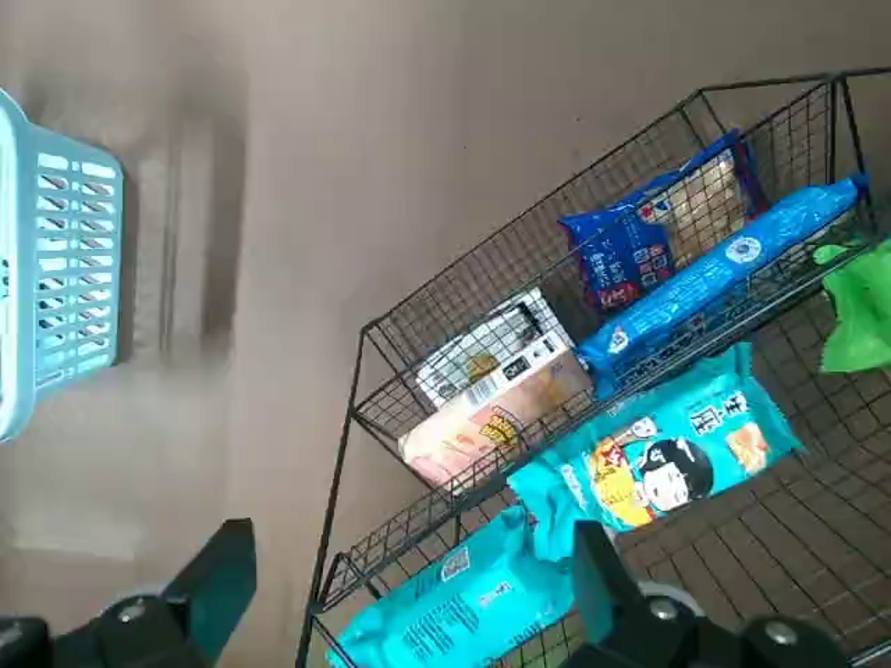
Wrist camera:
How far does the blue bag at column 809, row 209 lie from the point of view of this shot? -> ~0.370 metres
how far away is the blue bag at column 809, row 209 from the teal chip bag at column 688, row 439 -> ~0.246 metres
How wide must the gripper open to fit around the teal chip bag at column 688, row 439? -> ~0.048 metres
